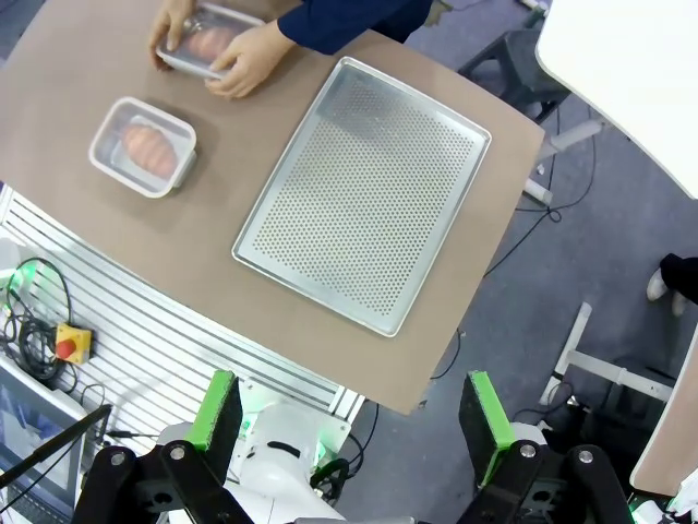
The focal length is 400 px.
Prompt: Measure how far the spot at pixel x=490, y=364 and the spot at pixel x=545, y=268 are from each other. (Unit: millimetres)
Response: The spot at pixel x=490, y=364 and the spot at pixel x=545, y=268 are 499 mm apart.

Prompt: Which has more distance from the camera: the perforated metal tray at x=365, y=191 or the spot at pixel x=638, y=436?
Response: Between the perforated metal tray at x=365, y=191 and the spot at pixel x=638, y=436, the one that lies farther from the camera is the spot at pixel x=638, y=436.

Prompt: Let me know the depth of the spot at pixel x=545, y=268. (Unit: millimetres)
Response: The spot at pixel x=545, y=268 sits 1632 mm from the camera.

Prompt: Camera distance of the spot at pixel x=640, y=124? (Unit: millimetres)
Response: The distance from the camera to the spot at pixel x=640, y=124 is 691 mm.

